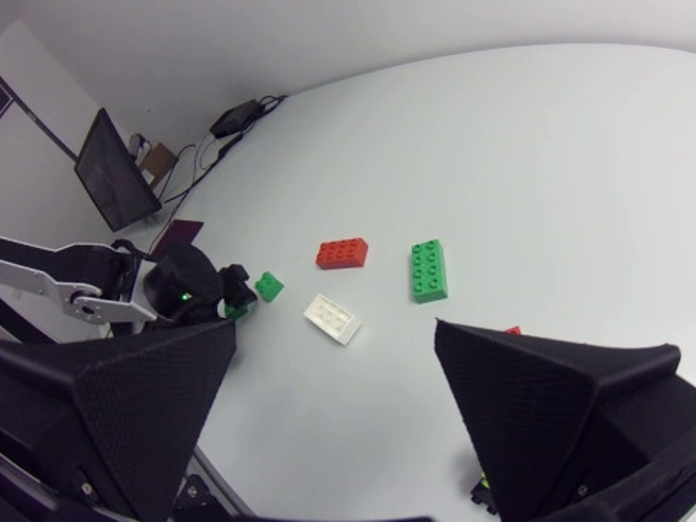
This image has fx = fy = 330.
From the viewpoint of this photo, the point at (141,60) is 1.120 metres away.
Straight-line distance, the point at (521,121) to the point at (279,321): 0.439 metres.
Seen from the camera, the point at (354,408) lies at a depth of 0.305 metres.
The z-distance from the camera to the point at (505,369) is 0.072 metres.
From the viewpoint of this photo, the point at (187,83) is 1.170 metres away.
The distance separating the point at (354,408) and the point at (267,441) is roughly 0.118 metres.
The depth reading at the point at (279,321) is 0.430 metres.
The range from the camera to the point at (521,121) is 0.393 metres.
